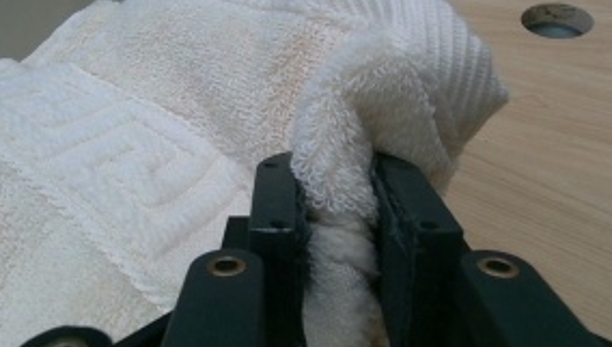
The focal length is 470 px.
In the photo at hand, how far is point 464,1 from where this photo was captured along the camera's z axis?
0.39 m

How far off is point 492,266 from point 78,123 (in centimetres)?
11.4

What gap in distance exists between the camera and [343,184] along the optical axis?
0.09m

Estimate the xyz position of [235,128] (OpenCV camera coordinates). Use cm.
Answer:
(-1.8, -1.2, 12.1)

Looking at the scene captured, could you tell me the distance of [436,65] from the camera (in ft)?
0.32

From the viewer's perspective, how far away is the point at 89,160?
11.5cm

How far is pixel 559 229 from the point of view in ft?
0.78

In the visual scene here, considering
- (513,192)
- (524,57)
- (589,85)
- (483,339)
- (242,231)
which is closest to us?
(483,339)

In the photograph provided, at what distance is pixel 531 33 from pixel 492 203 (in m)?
0.17

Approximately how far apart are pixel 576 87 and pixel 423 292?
285mm

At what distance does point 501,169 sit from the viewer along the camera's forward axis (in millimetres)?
268

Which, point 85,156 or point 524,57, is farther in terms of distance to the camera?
point 524,57

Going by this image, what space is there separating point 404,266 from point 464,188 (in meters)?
0.20

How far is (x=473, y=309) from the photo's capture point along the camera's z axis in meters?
0.07

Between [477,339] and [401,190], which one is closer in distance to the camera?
[477,339]

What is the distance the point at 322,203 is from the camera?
9.0 cm

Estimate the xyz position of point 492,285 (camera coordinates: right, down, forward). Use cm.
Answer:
(2.6, 1.6, 6.7)

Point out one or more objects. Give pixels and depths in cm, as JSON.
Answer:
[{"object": "towel", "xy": [343, 179], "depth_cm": 9.0}]
